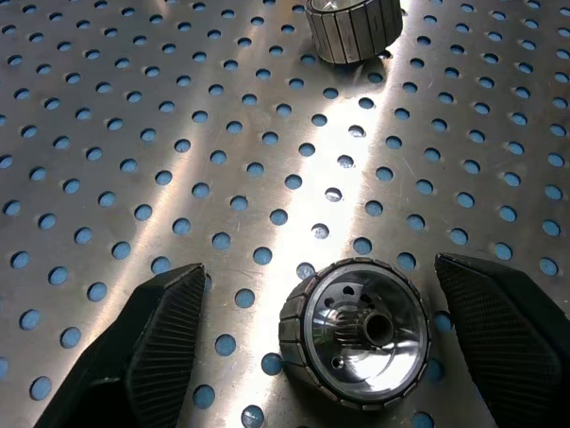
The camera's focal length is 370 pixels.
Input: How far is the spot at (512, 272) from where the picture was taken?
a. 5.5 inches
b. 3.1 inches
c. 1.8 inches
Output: b
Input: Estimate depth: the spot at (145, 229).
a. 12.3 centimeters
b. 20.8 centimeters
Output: a
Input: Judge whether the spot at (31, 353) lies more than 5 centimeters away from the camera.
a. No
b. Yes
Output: b
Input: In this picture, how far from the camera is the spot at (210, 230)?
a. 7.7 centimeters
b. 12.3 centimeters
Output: b
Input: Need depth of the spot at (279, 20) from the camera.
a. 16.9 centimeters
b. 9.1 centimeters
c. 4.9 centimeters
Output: a
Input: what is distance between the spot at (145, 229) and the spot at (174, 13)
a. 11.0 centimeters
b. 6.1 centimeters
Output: a
